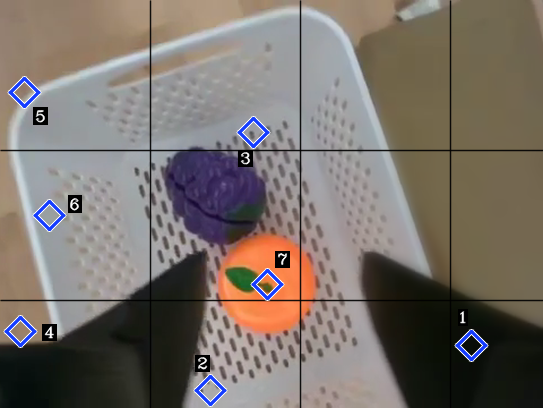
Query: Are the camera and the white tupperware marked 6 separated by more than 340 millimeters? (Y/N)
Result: N
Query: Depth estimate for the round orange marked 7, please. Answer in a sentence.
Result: It's 182 millimeters away.
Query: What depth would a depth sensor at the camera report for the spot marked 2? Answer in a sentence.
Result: The depth is 222 millimeters.
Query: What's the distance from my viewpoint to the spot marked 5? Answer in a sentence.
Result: The camera is 235 millimeters from the spot marked 5.
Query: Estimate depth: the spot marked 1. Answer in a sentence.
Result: I'd say 63 millimeters.
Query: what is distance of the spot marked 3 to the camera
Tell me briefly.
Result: 233 millimeters, roughly.
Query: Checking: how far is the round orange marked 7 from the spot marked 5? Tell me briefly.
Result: Close to 206 millimeters.
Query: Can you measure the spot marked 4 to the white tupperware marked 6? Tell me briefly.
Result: 123 millimeters or so.
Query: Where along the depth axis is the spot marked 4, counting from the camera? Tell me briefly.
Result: 224 millimeters, roughly.
